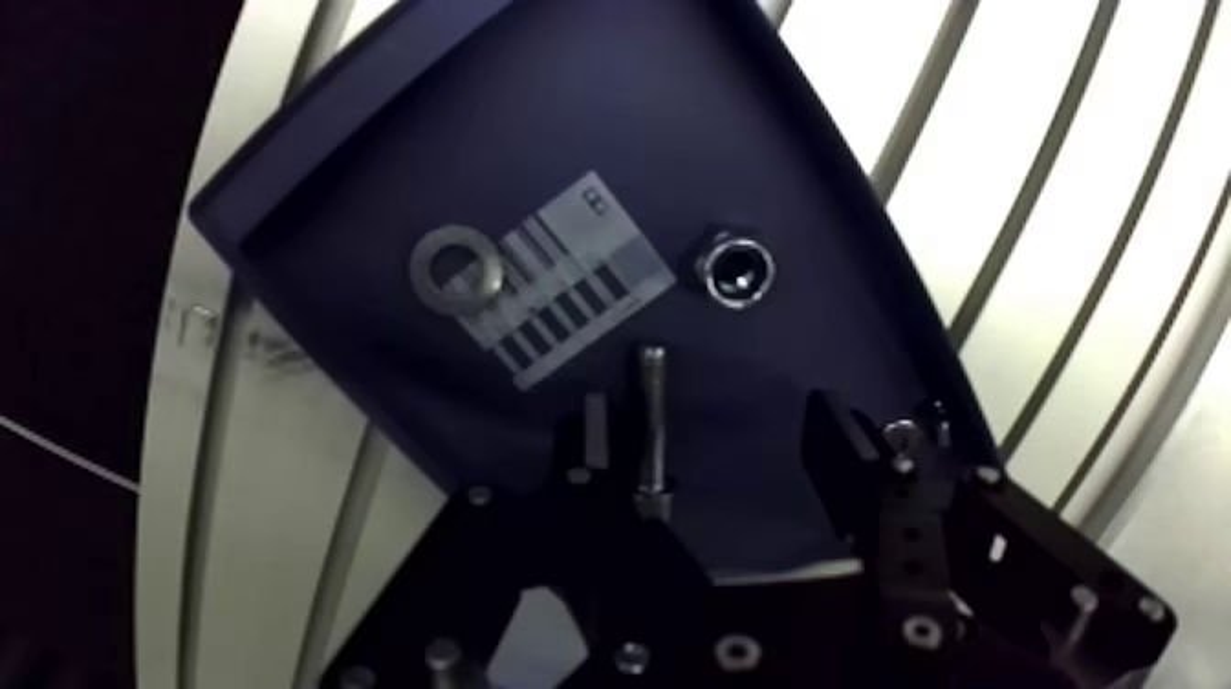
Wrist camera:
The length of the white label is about 5.0 cm.
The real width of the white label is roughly 3.5 cm.
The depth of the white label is 17.6 cm.
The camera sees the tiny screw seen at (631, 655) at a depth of 9.0 cm.
